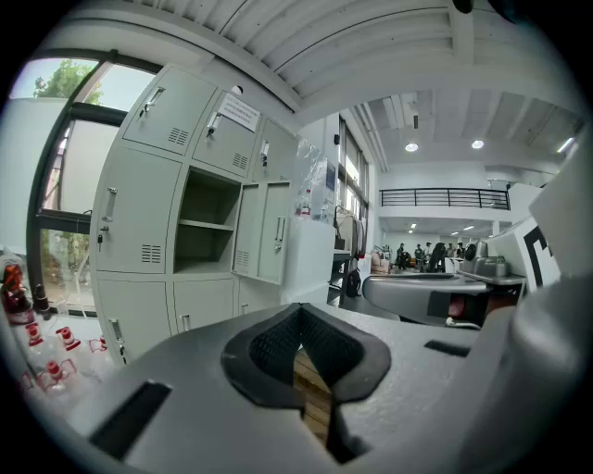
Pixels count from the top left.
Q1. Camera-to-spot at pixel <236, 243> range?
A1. 2.0 ft

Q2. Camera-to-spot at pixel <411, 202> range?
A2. 16.4 ft

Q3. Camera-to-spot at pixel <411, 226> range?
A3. 18.4 ft

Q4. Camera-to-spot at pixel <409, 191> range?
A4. 16.7 ft

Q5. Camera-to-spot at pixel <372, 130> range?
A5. 12.6 ft

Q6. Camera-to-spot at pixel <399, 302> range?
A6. 0.3 ft

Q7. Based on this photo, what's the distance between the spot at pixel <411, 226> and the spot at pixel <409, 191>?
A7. 5.6 ft

